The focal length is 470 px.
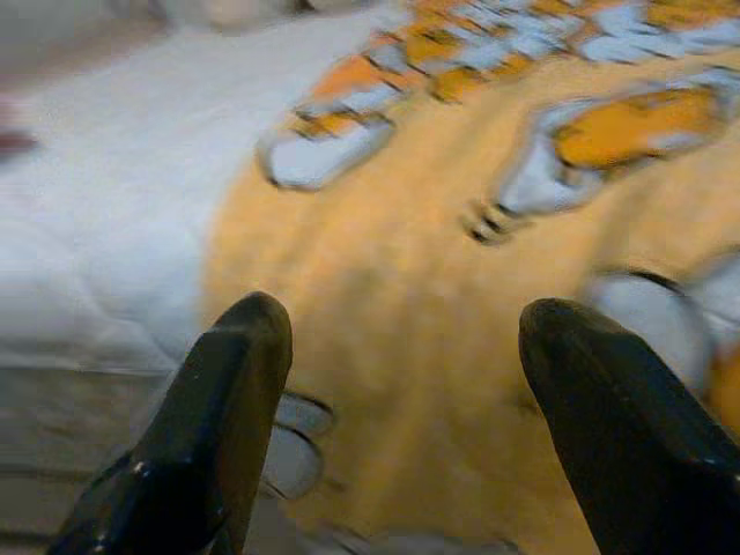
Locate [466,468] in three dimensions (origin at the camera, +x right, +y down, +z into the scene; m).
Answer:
(0.076, 0.158, 0.375)

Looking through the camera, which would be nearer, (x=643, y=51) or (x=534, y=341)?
(x=534, y=341)

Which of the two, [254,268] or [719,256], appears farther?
[254,268]

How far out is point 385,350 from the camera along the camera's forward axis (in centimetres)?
35.2

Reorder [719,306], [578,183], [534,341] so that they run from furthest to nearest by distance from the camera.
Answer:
1. [578,183]
2. [719,306]
3. [534,341]

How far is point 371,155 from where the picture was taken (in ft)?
1.44

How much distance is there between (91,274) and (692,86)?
0.59 meters

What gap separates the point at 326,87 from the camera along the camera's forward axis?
61.8 centimetres

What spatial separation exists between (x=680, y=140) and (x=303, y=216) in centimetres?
31.2

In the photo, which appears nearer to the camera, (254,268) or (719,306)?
(719,306)

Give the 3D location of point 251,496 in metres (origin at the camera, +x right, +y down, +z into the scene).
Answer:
(-0.018, 0.034, 0.070)

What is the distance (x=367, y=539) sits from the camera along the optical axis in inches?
18.28

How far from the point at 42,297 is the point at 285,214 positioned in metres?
0.26

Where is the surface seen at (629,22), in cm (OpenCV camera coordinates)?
(34.7, -33.4, 63.0)

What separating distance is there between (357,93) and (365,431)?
398mm

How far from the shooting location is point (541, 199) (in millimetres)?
357

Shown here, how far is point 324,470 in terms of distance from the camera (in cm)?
42.6

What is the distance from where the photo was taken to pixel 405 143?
444 millimetres

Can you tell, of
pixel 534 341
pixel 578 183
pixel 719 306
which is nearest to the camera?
pixel 534 341

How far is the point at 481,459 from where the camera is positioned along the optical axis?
0.37m

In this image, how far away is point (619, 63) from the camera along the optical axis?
522mm

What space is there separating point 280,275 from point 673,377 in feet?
1.07

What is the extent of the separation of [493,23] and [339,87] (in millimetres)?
314
